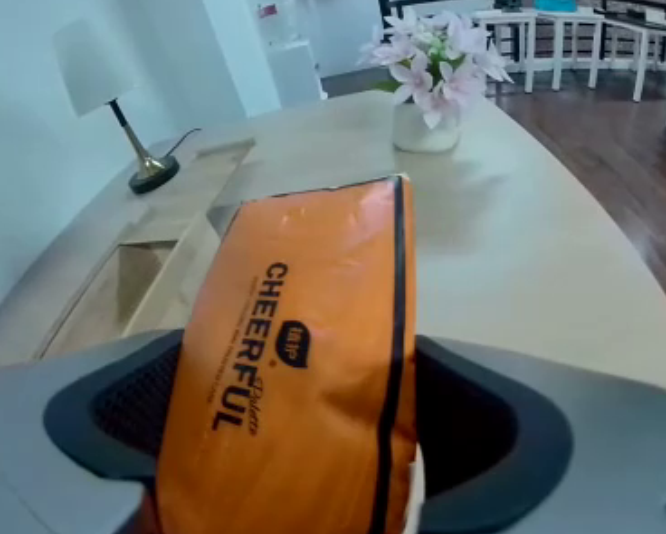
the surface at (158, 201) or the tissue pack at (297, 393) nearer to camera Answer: The tissue pack at (297, 393).
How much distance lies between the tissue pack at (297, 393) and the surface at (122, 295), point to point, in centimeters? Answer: 28.6 centimeters.
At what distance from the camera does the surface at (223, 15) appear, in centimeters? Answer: 75.7 centimeters.
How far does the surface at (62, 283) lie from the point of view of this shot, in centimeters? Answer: 36.8 centimeters.
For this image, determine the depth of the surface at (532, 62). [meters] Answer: 1.869 meters.
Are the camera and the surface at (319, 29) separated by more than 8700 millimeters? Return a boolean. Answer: False
